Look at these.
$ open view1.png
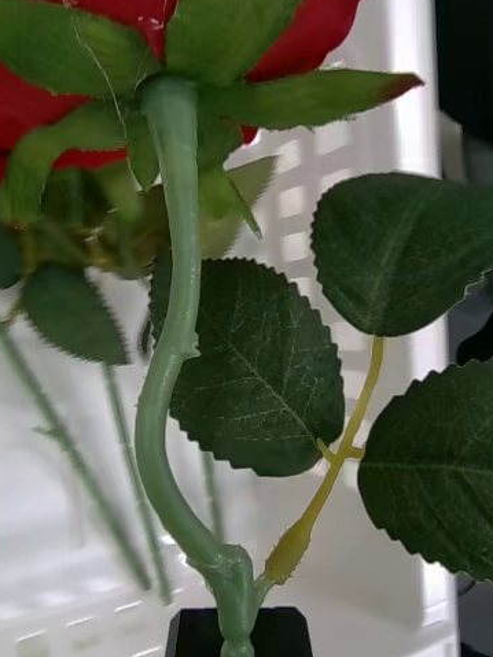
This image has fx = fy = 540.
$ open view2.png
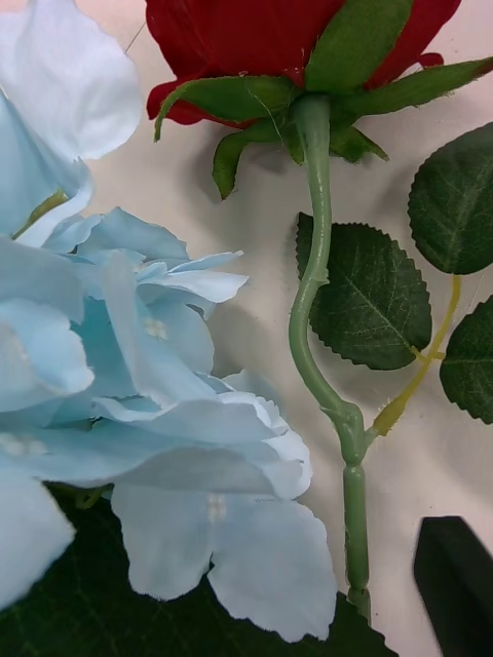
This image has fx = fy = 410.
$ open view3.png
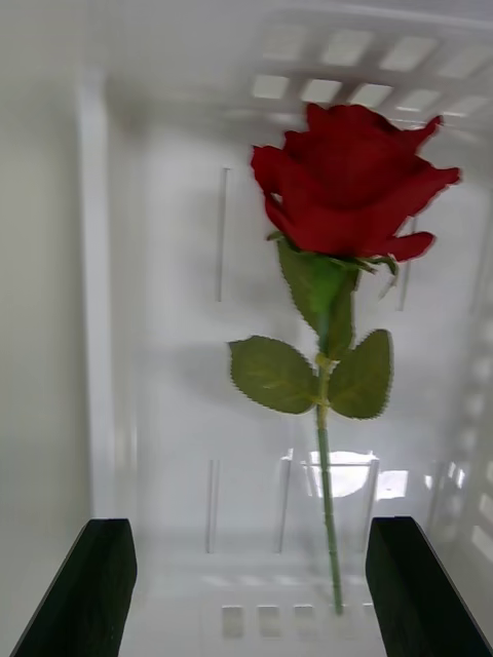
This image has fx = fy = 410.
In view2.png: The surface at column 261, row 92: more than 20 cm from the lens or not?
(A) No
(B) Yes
A
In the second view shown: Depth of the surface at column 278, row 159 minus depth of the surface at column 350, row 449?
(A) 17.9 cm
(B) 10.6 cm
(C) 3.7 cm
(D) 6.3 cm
C
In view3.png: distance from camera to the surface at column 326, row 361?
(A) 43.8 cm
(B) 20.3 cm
B
